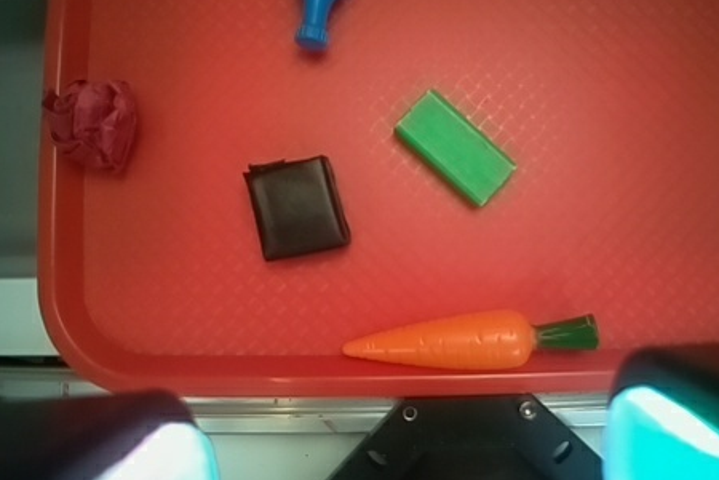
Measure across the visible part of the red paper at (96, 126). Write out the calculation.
Real size: about 4.4 cm
Endpoints: (47, 126), (136, 126)
Apparent size = 136 - 47 = 89 px
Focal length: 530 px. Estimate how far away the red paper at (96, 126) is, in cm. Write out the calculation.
Distance from the camera = focal length * real size / apparent size = 530 * 4.4 / 89 = 26.2 cm
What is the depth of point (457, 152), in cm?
27.3
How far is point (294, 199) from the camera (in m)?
0.267
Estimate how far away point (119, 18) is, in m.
0.287
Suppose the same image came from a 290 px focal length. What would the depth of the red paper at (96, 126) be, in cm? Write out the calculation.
Distance from the camera = focal length * real size / apparent size = 290 * 4.4 / 89 = 14.3 cm
